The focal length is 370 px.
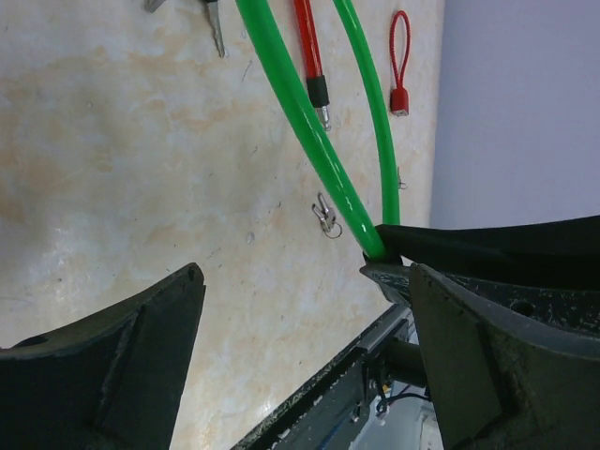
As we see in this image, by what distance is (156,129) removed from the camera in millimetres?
201

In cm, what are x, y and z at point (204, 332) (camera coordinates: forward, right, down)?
(24.8, -6.8, 7.2)

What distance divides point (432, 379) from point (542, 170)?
0.73m

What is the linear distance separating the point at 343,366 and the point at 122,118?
1.272 feet

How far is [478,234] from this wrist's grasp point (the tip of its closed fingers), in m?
0.10

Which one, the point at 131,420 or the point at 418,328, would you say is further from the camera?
the point at 418,328

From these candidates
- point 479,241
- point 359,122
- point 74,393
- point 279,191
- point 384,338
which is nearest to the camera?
point 74,393

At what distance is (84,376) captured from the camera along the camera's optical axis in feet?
0.23

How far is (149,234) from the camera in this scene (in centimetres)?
20.4

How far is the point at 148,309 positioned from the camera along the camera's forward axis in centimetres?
9.8

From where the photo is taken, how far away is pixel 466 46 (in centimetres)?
75.3

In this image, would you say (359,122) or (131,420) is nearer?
(131,420)

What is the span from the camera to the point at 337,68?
0.37 meters

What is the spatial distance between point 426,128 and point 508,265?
21.95 inches

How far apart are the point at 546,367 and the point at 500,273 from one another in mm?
139

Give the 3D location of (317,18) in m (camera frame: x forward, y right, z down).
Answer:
(0.328, 0.011, -0.187)

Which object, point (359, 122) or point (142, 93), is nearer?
point (142, 93)

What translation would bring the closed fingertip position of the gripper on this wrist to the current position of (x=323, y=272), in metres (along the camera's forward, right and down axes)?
(0.240, 0.019, 0.030)

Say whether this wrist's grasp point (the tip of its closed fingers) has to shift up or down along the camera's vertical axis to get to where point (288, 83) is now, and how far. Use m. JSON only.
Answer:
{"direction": "up", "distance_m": 0.075}

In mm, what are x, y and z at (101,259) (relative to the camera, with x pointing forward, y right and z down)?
(181, -101, 17)

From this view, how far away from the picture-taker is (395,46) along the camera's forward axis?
1.648 feet

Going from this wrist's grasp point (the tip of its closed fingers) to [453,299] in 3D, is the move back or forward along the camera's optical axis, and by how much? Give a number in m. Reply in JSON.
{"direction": "back", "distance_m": 0.046}

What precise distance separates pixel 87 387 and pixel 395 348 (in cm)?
56.0

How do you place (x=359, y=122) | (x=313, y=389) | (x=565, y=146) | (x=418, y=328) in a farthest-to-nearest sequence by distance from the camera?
(x=565, y=146) → (x=359, y=122) → (x=313, y=389) → (x=418, y=328)

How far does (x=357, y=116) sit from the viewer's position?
42.3 cm

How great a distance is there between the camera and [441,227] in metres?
0.81
